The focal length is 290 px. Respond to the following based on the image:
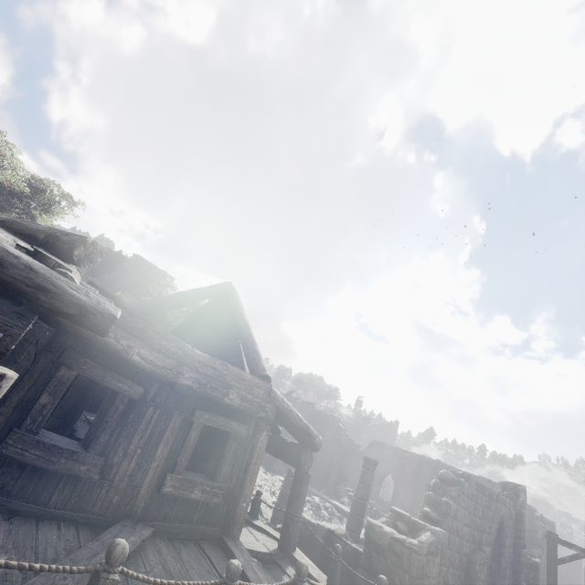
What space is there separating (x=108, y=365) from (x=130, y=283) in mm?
24033

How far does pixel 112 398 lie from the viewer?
4891 millimetres

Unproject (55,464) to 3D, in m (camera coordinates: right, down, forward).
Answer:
(-3.38, 2.45, 4.16)

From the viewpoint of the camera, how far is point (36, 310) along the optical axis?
2596 millimetres

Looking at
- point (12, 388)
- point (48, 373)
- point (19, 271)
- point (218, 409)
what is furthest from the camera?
point (218, 409)

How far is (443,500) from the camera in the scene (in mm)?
9023

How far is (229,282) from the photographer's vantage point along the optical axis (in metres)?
11.1

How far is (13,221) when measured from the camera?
4.50m

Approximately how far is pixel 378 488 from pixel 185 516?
36.9 metres

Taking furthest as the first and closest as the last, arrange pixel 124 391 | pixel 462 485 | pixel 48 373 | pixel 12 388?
pixel 462 485 > pixel 124 391 > pixel 48 373 > pixel 12 388

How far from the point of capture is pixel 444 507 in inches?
351

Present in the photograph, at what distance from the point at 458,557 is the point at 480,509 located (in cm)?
254

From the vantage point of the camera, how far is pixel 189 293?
908cm

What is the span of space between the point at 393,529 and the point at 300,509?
254 centimetres

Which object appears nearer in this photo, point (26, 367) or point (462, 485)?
point (26, 367)

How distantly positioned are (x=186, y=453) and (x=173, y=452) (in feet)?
0.77

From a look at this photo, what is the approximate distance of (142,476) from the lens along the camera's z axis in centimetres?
493

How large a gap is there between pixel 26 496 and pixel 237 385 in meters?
3.47

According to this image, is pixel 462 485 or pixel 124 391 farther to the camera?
pixel 462 485

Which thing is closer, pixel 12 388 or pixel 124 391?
pixel 12 388

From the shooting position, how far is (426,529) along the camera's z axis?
7719 mm

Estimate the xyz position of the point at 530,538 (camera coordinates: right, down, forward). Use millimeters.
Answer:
(18812, 19462, 23109)

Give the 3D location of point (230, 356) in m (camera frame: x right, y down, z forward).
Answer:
(-1.76, 1.84, 8.37)
